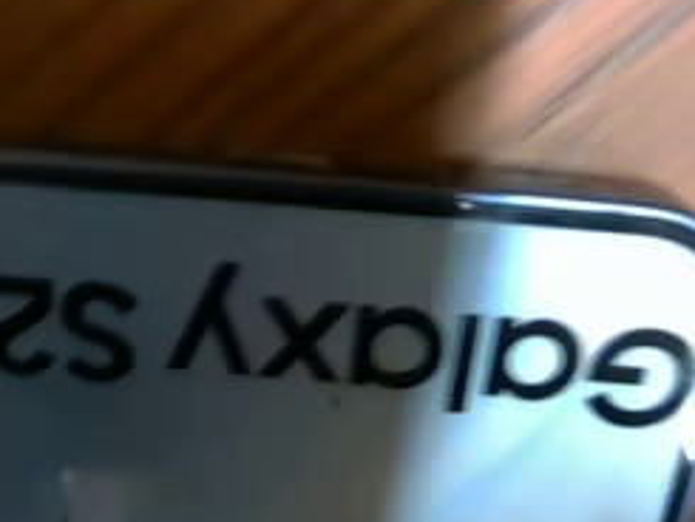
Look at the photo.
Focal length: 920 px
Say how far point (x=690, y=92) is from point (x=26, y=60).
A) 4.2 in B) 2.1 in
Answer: B
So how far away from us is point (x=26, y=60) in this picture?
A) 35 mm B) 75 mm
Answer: B
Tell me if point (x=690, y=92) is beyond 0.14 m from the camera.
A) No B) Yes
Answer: A
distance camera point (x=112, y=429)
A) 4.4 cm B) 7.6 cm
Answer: B
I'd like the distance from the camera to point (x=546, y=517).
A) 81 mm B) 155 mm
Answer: A
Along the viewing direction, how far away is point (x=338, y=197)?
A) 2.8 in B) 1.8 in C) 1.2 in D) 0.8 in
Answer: A
